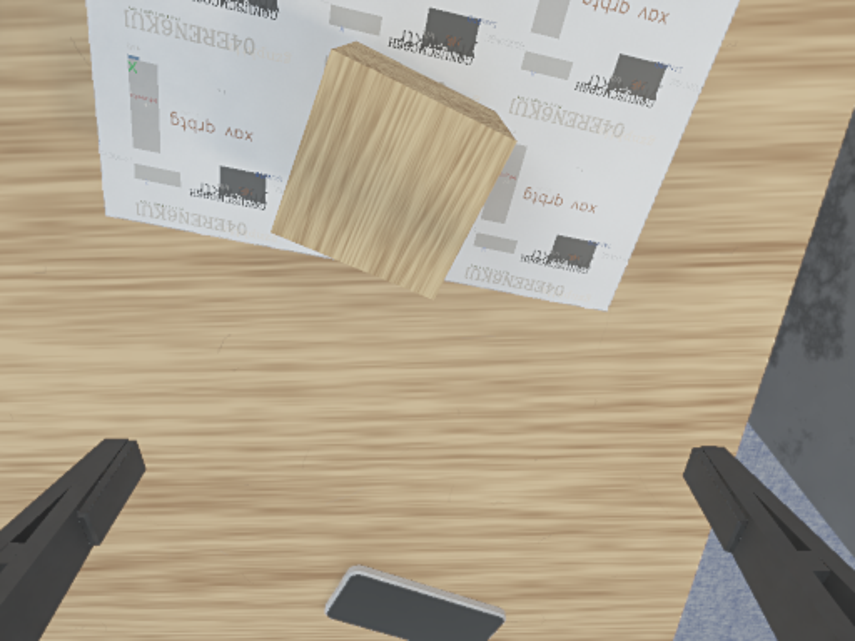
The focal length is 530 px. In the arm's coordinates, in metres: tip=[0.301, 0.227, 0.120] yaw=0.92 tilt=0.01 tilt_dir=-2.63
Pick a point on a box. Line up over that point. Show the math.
Box: pixel (536, 64)
Going straight down, the gripper lands at: (421, 293)
Gap right in the picture ~ 0.037 m
Gap up in the picture ~ 0.059 m
Picture right, in the arm's axes = (cos(yaw), sin(yaw)) = (cos(0.92), sin(0.92)) = (0.606, 0.796)
Picture up, in the arm's axes = (-sin(yaw), cos(yaw)) = (-0.796, 0.606)
Move = gap right * picture right + gap up * picture up = 0.037 * (0.606, 0.796) + 0.059 * (-0.796, 0.606) = (-0.025, 0.065) m
Target = tip + move = (0.301, 0.227) + (-0.025, 0.065) = (0.276, 0.292) m
Distance to move = sqrt((-0.025)**2 + 0.065**2) = 0.070 m
Lined up already (within 0.02 m)? 0.070 >= 0.02, so no
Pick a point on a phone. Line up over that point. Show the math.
Phone: pixel (409, 608)
Going straight down, the gripper lands at: (421, 293)
Gap right in the picture ~ -0.006 m
Gap up in the picture ~ -0.355 m
Picture right, in the arm's axes = (cos(yaw), sin(yaw)) = (cos(0.92), sin(0.92)) = (0.606, 0.796)
Picture up, in the arm's axes = (-sin(yaw), cos(yaw)) = (-0.796, 0.606)
Move = gap right * picture right + gap up * picture up = -0.006 * (0.606, 0.796) + (-0.355) * (-0.796, 0.606) = (0.279, -0.220) m
Target = tip + move = (0.301, 0.227) + (0.279, -0.220) = (0.580, 0.007) m
Distance to move = sqrt(0.279**2 + (-0.220)**2) = 0.355 m
Lined up already (within 0.02 m)? 0.355 >= 0.02, so no
